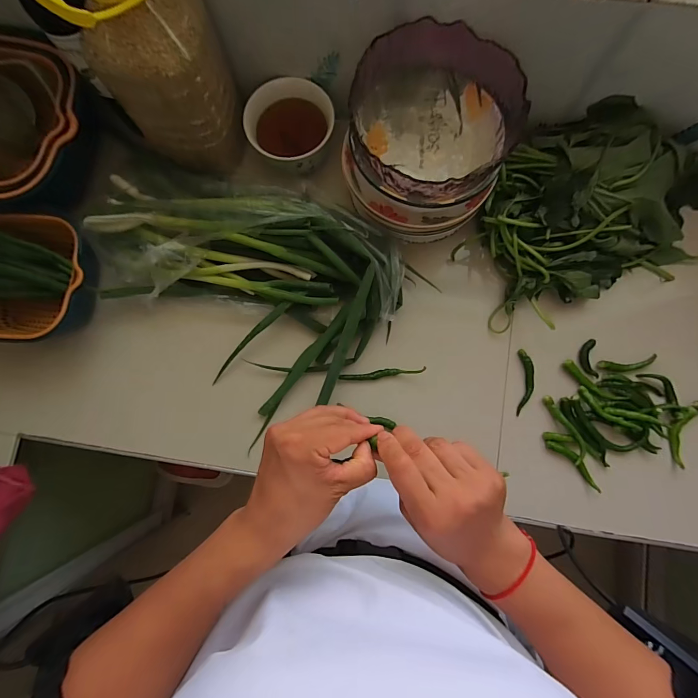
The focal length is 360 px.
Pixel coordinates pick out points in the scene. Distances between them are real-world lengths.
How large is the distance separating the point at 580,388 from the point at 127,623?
0.555m

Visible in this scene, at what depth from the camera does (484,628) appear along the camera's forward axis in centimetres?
20.9

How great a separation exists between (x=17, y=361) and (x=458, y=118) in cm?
76.0

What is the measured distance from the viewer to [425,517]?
233 mm

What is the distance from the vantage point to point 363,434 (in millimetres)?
275

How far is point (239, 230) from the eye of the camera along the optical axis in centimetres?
46.6

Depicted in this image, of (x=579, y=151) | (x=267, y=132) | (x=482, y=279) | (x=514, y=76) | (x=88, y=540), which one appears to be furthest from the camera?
(x=88, y=540)

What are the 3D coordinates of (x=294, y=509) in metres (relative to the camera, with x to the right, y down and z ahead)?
(-0.036, 0.107, 0.242)

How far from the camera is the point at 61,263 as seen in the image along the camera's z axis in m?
0.505

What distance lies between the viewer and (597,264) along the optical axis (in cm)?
49.1

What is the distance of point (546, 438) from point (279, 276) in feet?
1.420

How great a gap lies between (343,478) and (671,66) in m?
0.681

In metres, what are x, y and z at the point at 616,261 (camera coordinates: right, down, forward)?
(0.372, -0.122, 0.504)

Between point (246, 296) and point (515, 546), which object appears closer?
point (515, 546)

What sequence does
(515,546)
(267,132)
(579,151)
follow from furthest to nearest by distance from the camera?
1. (267,132)
2. (579,151)
3. (515,546)

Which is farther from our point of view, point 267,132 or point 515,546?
point 267,132

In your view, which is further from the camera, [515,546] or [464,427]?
[464,427]

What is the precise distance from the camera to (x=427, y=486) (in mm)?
241

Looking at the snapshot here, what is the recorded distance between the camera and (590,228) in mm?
492

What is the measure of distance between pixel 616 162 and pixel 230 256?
1.720 feet

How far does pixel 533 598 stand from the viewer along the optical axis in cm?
26.2

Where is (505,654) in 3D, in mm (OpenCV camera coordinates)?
(84, 164, 193)

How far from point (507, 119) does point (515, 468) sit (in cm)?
44.0
